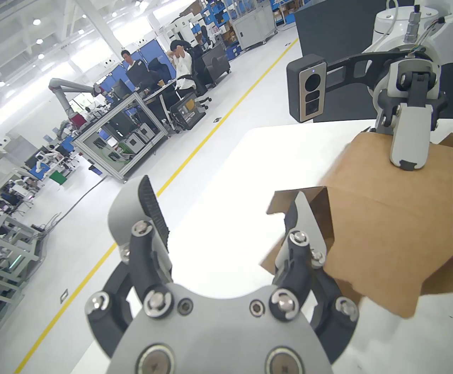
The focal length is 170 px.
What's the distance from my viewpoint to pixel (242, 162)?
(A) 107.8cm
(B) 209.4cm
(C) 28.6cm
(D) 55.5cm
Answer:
D
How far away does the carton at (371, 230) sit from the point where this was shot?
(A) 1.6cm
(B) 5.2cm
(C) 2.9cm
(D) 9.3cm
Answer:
D
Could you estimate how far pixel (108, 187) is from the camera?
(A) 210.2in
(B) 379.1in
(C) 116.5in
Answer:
C
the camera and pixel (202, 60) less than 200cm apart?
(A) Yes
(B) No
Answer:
B
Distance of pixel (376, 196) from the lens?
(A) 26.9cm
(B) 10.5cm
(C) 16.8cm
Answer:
B
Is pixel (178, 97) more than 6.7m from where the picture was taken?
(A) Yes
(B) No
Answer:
B
